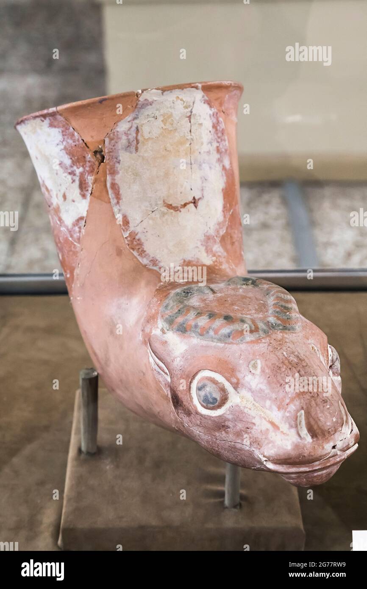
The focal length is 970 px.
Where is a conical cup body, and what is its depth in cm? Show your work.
Position in the image: (138, 211)
Edges: (124, 402), (152, 89)
Span in pixels = sqrt((152 - 124)**2 + (402 - 89)**2) = 314 px
Physical span ~ 19.6 cm
Distance = focal length * physical span / span in pixels = 970 * 19.6 / 314 = 60.5 cm
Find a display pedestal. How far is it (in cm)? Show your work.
Position in the image: (158, 492)
Edges: (68, 471), (303, 528)
Span in pixels = sqrt((303 - 68)**2 + (528 - 471)**2) = 242 px
Physical span ~ 16.0 cm
Distance = focal length * physical span / span in pixels = 970 * 16.0 / 242 = 64.1 cm
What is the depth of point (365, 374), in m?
0.80
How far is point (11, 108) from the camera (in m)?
0.96
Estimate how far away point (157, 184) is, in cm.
59.9
